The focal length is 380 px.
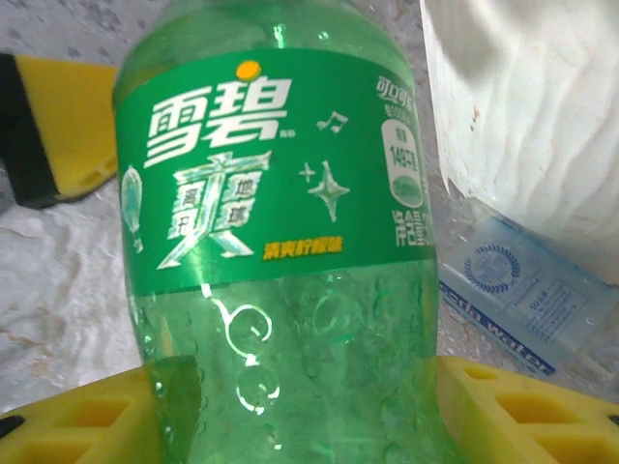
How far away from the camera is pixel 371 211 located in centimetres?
6.2

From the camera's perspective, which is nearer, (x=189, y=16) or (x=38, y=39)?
(x=189, y=16)

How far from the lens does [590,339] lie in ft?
0.60

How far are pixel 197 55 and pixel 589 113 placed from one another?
0.13 meters

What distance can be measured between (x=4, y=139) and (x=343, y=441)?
0.547ft

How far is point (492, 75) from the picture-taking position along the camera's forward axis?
150 mm

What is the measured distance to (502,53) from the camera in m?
0.14

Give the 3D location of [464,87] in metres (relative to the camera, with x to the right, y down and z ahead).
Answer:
(0.071, -0.067, 0.173)

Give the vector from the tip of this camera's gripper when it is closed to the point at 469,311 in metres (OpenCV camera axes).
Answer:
(0.094, 0.012, 0.131)

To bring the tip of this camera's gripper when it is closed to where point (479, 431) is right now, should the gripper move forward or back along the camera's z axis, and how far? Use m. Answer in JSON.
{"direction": "back", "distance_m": 0.027}

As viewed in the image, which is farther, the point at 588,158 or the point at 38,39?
the point at 38,39

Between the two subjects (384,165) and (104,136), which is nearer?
(384,165)

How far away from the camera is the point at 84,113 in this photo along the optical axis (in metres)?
0.15

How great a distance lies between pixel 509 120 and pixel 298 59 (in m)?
0.13

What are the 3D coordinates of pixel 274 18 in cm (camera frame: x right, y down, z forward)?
(-0.6, -3.6, 6.3)

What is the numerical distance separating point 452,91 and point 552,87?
63 millimetres

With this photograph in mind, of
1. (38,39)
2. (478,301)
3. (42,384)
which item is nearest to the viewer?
(478,301)

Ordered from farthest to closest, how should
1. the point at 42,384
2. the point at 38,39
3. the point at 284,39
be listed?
the point at 38,39 > the point at 42,384 > the point at 284,39

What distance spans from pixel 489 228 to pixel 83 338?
35.0cm

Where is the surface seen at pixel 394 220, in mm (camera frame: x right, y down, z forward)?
(14, -2, 64)

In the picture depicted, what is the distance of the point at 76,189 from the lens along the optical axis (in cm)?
15.1

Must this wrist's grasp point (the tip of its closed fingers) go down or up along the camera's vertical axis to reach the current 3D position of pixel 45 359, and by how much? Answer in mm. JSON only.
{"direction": "down", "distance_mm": 81}

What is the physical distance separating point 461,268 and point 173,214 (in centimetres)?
19.3

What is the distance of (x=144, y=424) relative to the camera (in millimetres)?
66

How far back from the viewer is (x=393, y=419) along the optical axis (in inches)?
2.35

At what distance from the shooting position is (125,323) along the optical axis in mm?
336

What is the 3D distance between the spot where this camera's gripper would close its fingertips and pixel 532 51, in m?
0.13
